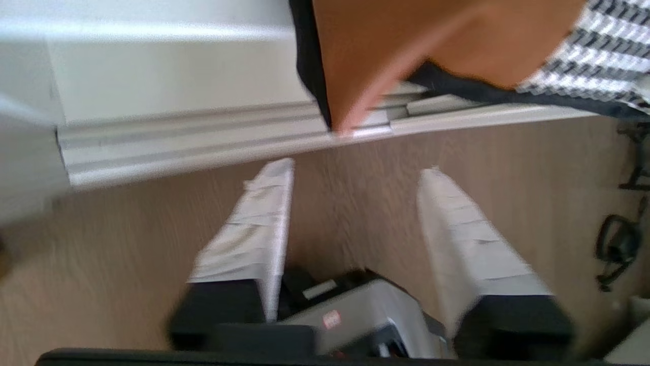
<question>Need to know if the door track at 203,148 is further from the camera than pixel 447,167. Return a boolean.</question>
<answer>false</answer>
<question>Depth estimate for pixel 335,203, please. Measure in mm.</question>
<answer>890</answer>
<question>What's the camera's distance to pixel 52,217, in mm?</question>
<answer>592</answer>
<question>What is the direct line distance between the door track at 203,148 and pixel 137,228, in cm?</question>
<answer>21</answer>
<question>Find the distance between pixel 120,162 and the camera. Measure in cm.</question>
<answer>57</answer>
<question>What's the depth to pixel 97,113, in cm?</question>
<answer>54</answer>
